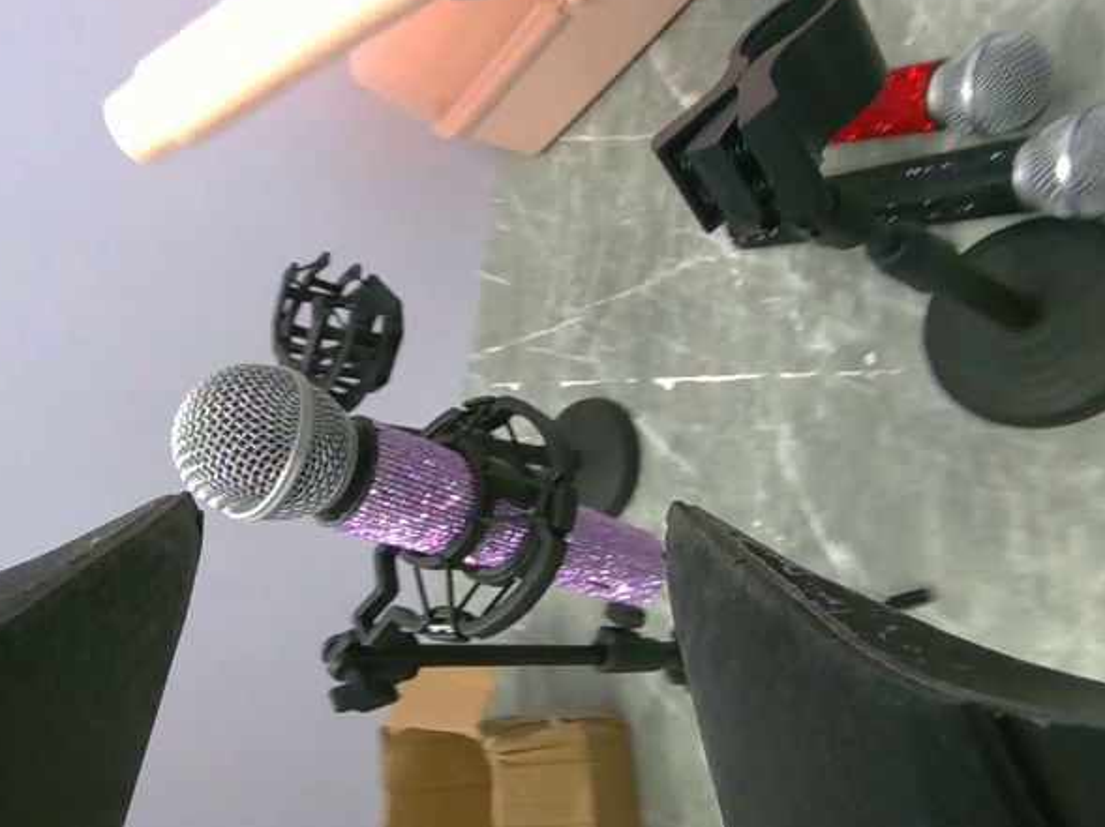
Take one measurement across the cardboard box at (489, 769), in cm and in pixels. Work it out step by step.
Physical size ~ 19.0 cm
Opposite edges: (383, 769), (633, 769)
Apparent size = 633 - 383 = 250 px
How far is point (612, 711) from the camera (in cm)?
61.9
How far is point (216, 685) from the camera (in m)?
0.745
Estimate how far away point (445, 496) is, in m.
0.289
